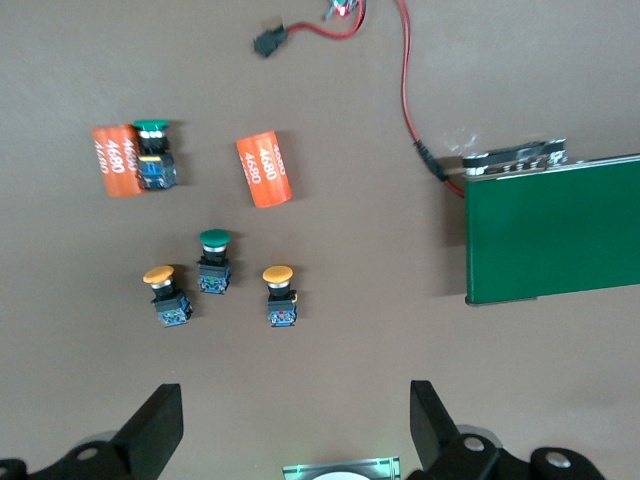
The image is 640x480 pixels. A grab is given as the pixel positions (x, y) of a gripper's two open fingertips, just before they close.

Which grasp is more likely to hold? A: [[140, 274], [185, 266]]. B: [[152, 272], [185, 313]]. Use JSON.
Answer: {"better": "A", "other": "too_narrow"}

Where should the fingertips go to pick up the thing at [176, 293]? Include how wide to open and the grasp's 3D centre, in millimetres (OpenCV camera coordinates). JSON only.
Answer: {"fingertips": [[150, 297], [190, 289]], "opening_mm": 58, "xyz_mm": [-208, 67, 524]}

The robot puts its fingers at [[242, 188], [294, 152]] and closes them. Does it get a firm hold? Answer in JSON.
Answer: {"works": true}

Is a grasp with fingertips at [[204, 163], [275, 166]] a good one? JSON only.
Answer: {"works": false, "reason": "finger_hits_object"}

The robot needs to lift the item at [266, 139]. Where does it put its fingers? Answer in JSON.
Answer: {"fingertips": [[241, 174], [293, 161]]}

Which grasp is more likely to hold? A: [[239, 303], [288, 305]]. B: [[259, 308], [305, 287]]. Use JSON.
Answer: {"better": "B", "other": "finger_hits_object"}

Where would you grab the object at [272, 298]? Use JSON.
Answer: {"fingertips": [[262, 295], [305, 292]]}

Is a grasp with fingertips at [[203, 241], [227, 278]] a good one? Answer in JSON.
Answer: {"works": false, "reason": "too_narrow"}

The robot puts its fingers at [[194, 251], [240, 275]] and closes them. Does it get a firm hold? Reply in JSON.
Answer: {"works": true}

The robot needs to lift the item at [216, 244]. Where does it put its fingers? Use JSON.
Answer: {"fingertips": [[193, 257], [237, 262]]}

